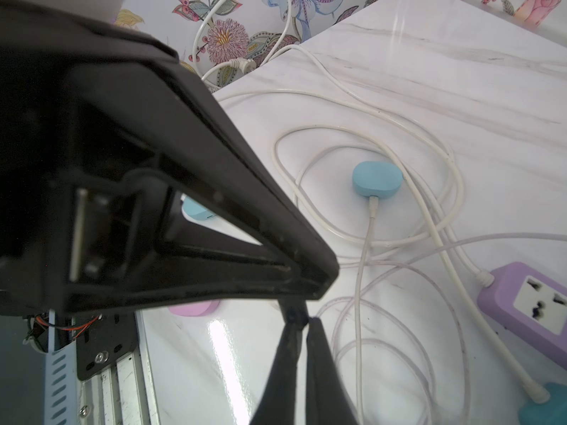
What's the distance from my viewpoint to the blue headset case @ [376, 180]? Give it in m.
It's 0.290 m away.

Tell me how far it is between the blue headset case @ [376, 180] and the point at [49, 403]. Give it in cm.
Straight line: 45.2 cm.

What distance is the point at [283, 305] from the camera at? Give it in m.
About 0.092 m.

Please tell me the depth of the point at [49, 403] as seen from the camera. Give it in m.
I'd estimate 0.290 m.

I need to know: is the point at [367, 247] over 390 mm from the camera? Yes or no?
No

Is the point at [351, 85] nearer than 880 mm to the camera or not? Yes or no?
Yes

